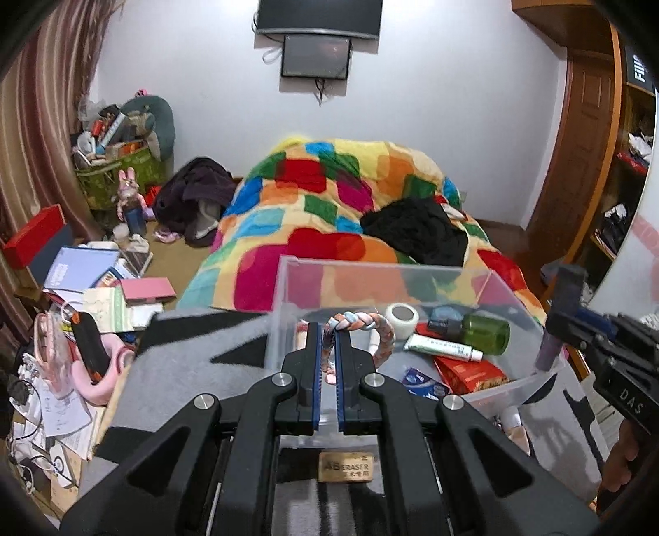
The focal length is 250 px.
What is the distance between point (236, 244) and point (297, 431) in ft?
1.68

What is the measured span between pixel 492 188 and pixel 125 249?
8.075 ft

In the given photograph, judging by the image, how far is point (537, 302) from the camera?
499 mm

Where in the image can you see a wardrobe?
(584, 165)

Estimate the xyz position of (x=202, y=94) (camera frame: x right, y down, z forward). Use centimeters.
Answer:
(-82.0, -110.7, 120.3)

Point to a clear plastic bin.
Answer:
[288,297]

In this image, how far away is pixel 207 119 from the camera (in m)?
1.32

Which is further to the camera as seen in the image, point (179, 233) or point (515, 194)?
point (515, 194)

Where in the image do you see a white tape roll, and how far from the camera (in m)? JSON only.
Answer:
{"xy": [401, 315], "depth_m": 0.264}

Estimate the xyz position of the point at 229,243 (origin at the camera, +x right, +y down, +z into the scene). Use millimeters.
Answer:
(-230, -52, 547)

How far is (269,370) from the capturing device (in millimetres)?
136

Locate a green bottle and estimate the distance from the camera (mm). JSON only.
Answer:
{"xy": [485, 332], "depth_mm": 224}

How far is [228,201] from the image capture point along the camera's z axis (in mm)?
791

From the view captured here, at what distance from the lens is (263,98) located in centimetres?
129.8

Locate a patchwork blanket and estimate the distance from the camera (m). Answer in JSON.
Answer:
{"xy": [329, 198], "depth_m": 0.727}

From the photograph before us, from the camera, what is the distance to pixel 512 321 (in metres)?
0.23

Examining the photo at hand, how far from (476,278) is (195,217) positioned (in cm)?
85.5

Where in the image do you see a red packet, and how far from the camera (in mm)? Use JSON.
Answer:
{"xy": [469, 371], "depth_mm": 201}

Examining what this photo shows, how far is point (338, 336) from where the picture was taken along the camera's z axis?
0.367 feet

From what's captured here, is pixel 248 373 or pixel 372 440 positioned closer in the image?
pixel 372 440

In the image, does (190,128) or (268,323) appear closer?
(268,323)

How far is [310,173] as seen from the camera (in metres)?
0.74

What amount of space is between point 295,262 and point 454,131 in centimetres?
182.2
